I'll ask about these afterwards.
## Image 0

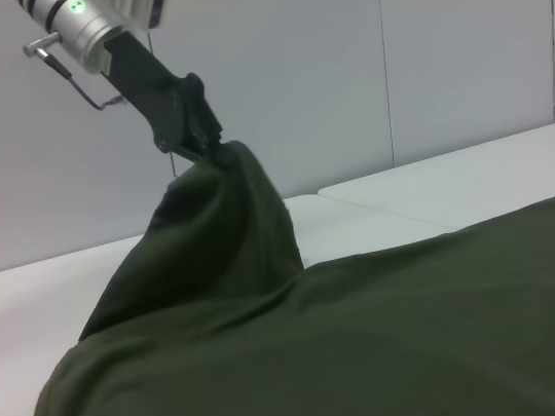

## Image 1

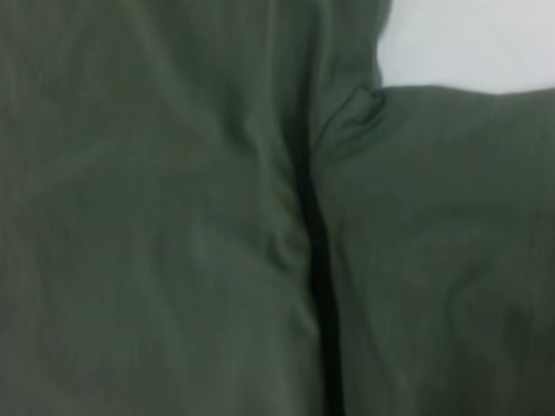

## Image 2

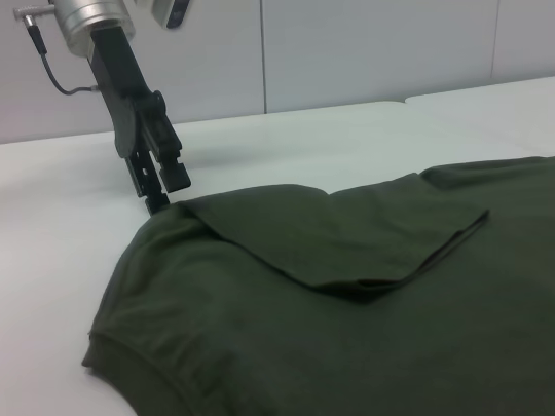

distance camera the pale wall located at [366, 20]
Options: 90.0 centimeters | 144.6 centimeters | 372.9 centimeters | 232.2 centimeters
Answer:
90.0 centimeters
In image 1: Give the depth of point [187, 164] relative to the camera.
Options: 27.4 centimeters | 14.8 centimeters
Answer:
27.4 centimeters
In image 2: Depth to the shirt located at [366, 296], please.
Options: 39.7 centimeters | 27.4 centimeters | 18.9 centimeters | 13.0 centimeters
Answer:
39.7 centimeters
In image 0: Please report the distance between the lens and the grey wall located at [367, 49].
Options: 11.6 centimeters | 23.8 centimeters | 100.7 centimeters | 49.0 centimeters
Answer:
100.7 centimeters
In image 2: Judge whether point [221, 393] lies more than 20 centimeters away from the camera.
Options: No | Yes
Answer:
Yes
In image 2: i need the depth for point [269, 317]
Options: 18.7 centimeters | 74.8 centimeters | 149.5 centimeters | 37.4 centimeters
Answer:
37.4 centimeters
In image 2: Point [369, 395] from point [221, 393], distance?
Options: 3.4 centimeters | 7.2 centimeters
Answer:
7.2 centimeters
